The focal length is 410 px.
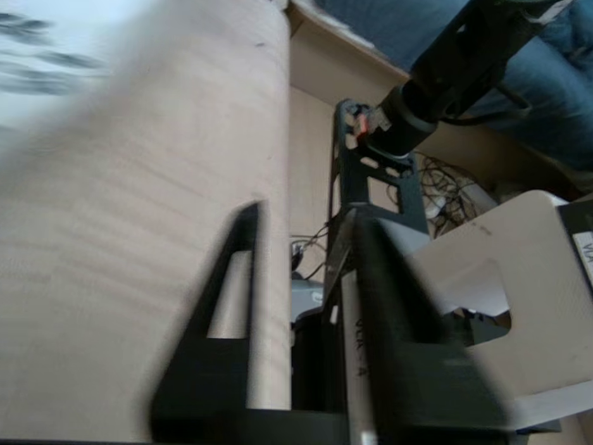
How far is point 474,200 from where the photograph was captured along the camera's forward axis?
195.7 centimetres

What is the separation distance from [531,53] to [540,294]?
1.583 metres

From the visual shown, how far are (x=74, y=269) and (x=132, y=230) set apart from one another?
0.033 meters

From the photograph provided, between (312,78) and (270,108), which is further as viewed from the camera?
(312,78)

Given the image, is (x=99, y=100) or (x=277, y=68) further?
(x=277, y=68)

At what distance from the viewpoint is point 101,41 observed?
0.756 ft

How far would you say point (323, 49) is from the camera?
4.899ft

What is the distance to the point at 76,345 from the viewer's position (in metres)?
0.150

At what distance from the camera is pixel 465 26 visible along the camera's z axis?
0.521 m

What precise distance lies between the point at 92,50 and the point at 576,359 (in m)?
0.339

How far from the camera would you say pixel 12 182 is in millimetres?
166

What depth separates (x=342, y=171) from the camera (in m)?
0.590

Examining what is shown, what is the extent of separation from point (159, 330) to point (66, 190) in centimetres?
7.4

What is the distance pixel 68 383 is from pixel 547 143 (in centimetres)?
199.1

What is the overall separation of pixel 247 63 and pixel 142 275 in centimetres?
18.6

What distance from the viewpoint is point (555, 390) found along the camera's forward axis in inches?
10.56

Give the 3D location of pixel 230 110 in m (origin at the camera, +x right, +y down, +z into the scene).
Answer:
(-0.043, -0.072, 0.267)

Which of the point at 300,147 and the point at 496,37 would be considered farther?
the point at 300,147

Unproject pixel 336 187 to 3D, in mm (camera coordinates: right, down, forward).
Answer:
(55, -49, 581)

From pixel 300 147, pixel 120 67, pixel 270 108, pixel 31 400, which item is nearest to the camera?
pixel 31 400

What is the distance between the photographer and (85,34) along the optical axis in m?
0.226

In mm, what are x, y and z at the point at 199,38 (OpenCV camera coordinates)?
(-67, -126, 281)

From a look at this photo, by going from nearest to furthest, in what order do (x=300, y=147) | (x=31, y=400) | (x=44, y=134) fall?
(x=31, y=400), (x=44, y=134), (x=300, y=147)
